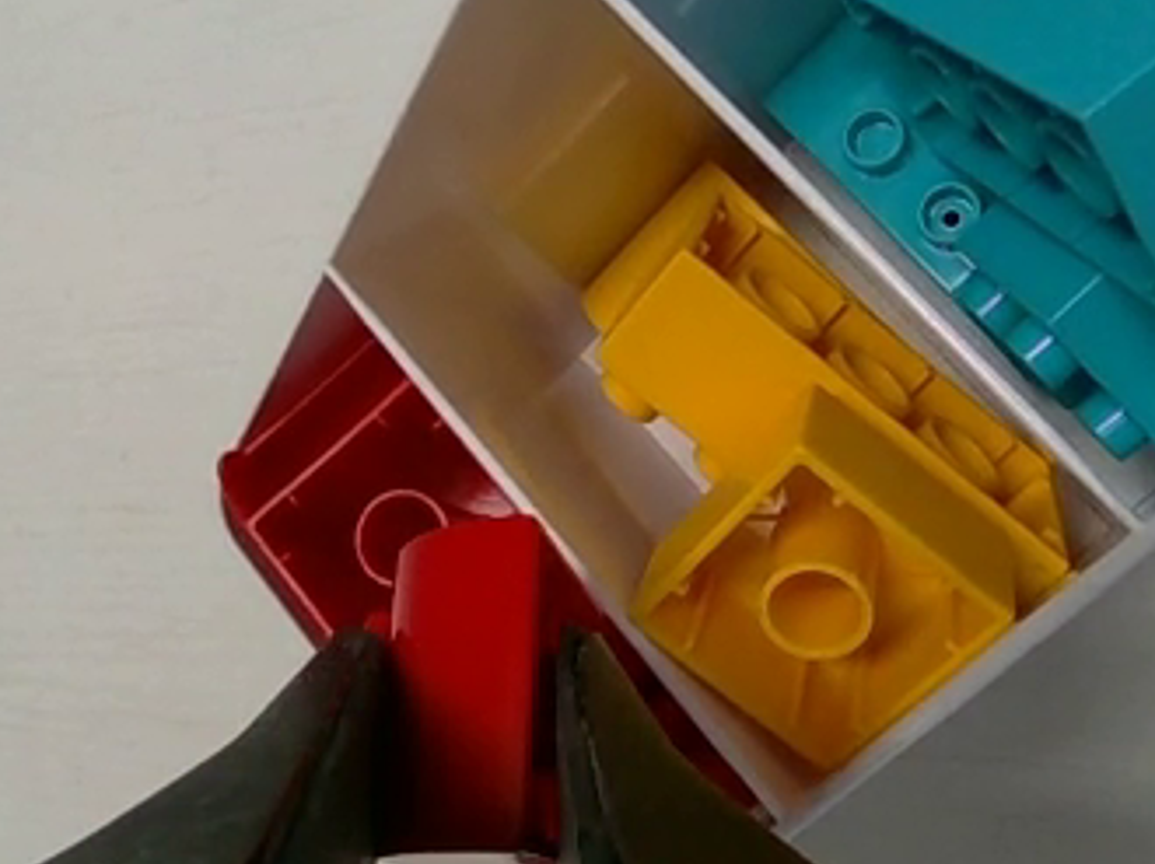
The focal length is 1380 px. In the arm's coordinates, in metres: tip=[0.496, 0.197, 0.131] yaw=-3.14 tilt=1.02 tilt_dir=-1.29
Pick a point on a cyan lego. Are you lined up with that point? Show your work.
Cyan lego: pixel (1104, 75)
Where the gripper would land if lowered straight down: (474, 666)
Offset right in the image: about 0.065 m
Offset up in the image: about 0.058 m
Image right, in the arm's axes = (cos(yaw), sin(yaw)) = (cos(-3.14), sin(-3.14)) = (-1.000, -0.002)
Image up, in the arm's axes = (-sin(yaw), cos(yaw)) = (0.002, -1.000)
Move = offset right * image right + offset up * image up = 0.065 * (-1.000, -0.002) + 0.058 * (0.002, -1.000) = (-0.065, -0.058) m
Goal = tip + move = (0.496, 0.197) + (-0.065, -0.058) = (0.431, 0.139) m
Length of the move = sqrt((-0.065)^2 + (-0.058)^2) = 0.087 m
Lined up (within 0.02 m)? 0.087 >= 0.02, so no
